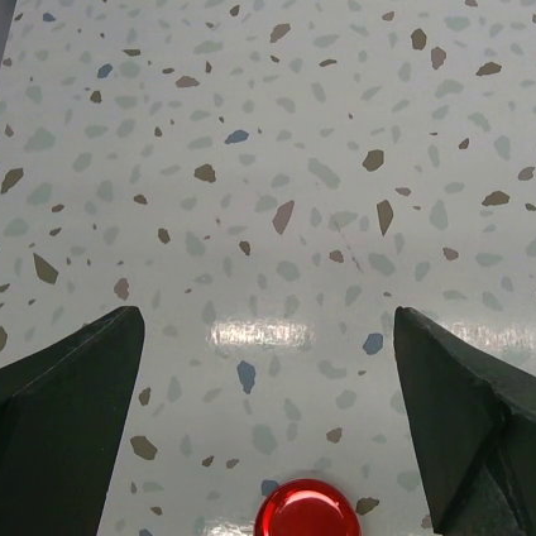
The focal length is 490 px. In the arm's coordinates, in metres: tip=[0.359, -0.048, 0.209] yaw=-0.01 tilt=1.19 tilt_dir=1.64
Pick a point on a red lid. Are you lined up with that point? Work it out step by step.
Red lid: pixel (306, 507)
Where the gripper would land if lowered vertically: (328, 368)
Gap right in the image ≈ -0.013 m
Gap up in the image ≈ -0.081 m
Image right, in the arm's axes = (cos(yaw), sin(yaw)) = (cos(-0.01), sin(-0.01)) = (1.000, -0.010)
Image up, in the arm's axes = (-sin(yaw), cos(yaw)) = (0.010, 1.000)
Move = gap right × image right + gap up × image up = -0.013 × (1.000, -0.010) + (-0.081) × (0.010, 1.000) = (-0.014, -0.081) m
Goal = tip + move = (0.359, -0.048) + (-0.014, -0.081) = (0.345, -0.129) m
Distance to move = √((-0.014)² + (-0.081)²) = 0.082 m
Lined up (within 0.02 m)? 0.082 ≥ 0.02, so no
